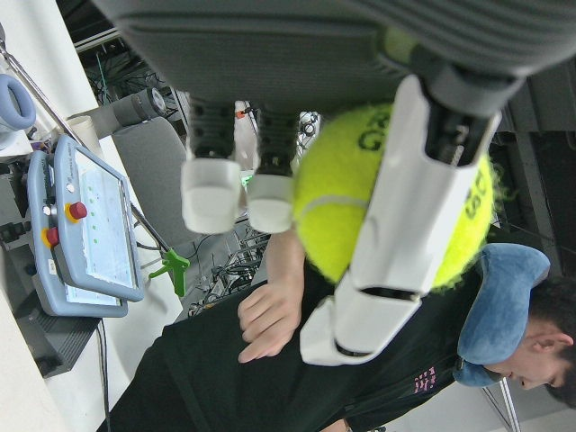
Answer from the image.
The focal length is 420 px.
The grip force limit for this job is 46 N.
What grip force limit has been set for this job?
The grip force limit is 46 N.

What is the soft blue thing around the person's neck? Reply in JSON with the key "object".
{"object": "neck pillow"}

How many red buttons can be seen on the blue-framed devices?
There are two red buttons.

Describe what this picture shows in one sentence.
A robot hand with white-tipped fingers holds a yellow-green tennis ball, with a person in a black shirt and a blue neck pillow behind it and blue-framed control panels off to the left.

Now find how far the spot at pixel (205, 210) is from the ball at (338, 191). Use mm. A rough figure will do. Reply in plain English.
I get 61 mm.

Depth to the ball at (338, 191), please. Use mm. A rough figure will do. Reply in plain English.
I'd say 104 mm.

